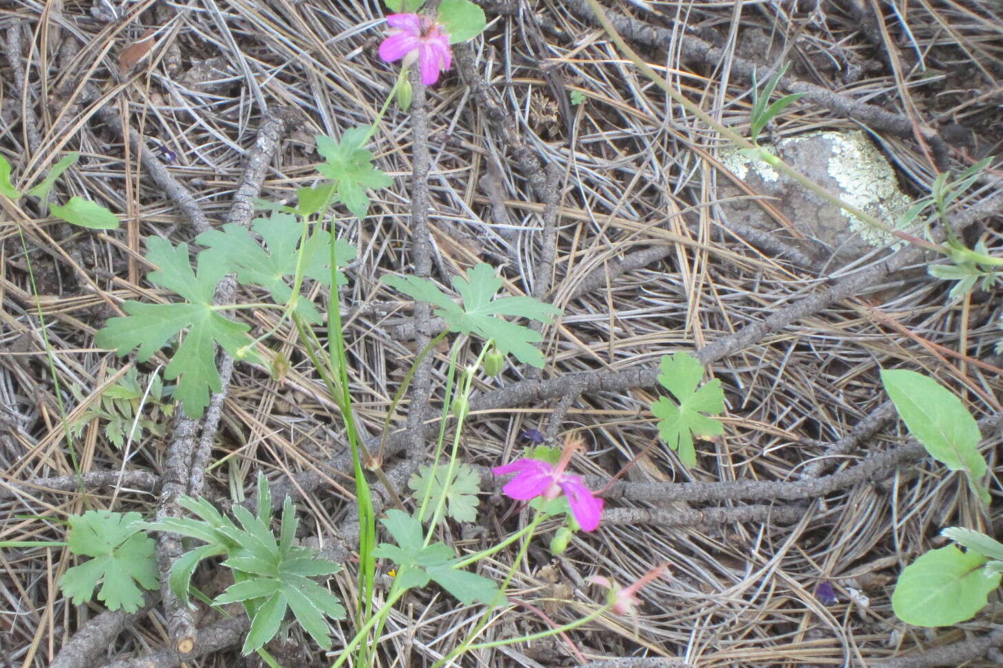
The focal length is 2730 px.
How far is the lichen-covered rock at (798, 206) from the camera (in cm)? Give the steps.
Endpoints: (719, 200), (912, 200)
True size ≈ 5.9 cm
Apparent size = 912 − 719 = 193 px
Depth = focal length × true size ÷ apparent size = 2730 × 5.9 ÷ 193 = 83.5 cm
